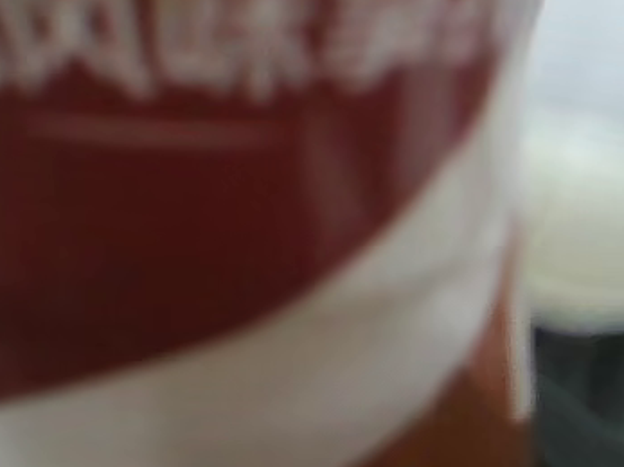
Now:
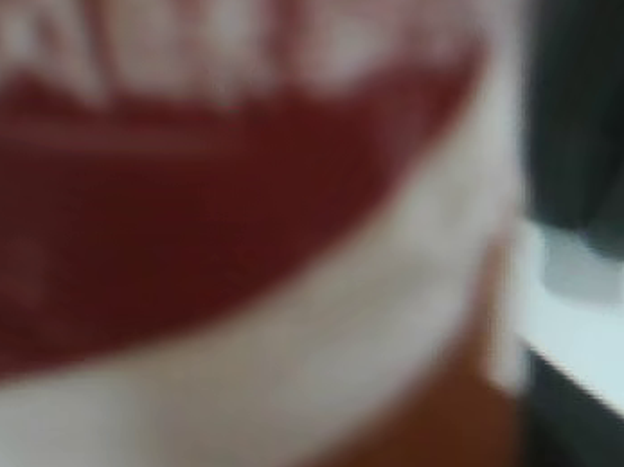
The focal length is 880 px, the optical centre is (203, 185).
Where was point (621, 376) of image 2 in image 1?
out of view
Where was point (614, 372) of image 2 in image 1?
out of view
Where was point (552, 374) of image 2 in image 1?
on the gripper
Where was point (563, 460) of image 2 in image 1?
on the gripper
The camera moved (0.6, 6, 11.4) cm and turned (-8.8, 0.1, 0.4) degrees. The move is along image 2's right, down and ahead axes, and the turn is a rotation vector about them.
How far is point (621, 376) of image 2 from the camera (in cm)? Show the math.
Same point in image 1: out of view, so can't triangulate
Estimated depth ~ 13.0 cm
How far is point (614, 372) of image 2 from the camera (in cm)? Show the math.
Same point in image 1: out of view, so can't triangulate
Estimated depth ~ 13.0 cm
